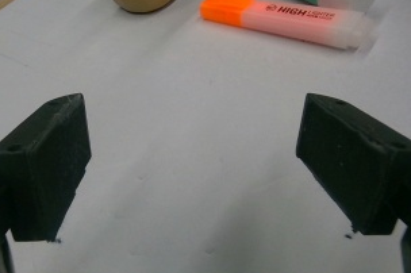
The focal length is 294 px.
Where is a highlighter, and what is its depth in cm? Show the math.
Pixel: (287, 21)
Endpoints: (200, 7), (370, 33)
Size in the image = √((370 - 200)² + (33 - 7)²) = 172 px
Real size ≈ 12.0 cm
Depth = focal length · real size / size in the image = 294 · 12.0 / 172 = 20.5 cm
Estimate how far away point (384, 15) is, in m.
0.192
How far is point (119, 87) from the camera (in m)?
0.215
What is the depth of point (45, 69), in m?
0.255
